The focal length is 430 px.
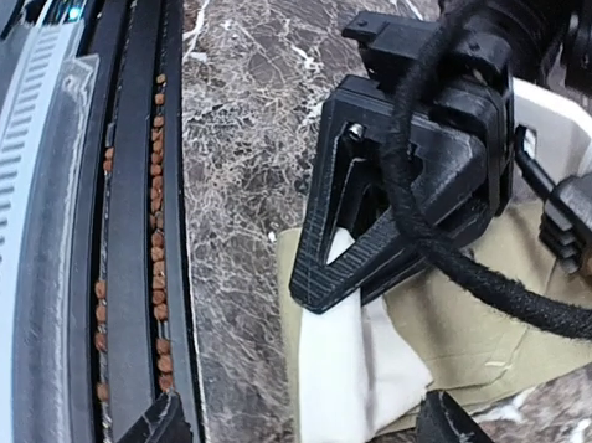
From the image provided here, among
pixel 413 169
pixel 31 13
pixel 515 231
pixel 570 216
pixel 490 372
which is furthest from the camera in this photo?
pixel 31 13

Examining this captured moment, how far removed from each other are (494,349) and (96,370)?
179 millimetres

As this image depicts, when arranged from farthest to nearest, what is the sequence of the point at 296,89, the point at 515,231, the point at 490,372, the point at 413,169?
1. the point at 296,89
2. the point at 515,231
3. the point at 490,372
4. the point at 413,169

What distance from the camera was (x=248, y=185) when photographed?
8.59 inches

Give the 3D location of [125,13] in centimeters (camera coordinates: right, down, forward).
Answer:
(-13.7, -16.7, 29.5)

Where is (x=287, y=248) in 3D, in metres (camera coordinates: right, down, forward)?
(-0.004, 0.013, 0.198)

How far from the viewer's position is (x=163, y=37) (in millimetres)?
282

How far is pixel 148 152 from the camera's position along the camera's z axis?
226mm

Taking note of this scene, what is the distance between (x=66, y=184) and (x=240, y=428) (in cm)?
15.4

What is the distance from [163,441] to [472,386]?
0.142 m

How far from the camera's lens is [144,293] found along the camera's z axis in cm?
18.6

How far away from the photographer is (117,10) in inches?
11.57

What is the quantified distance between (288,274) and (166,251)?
6.0 cm

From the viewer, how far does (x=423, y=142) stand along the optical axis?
0.452 ft

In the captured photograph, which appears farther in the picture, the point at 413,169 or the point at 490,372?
the point at 490,372

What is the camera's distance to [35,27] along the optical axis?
279mm

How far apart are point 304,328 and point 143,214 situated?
0.108 m

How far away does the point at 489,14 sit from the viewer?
0.153 metres

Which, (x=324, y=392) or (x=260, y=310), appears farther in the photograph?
(x=260, y=310)

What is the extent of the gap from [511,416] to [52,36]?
38.7 centimetres

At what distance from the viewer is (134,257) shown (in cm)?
19.5

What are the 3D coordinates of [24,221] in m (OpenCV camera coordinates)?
(-0.145, 0.001, 0.195)
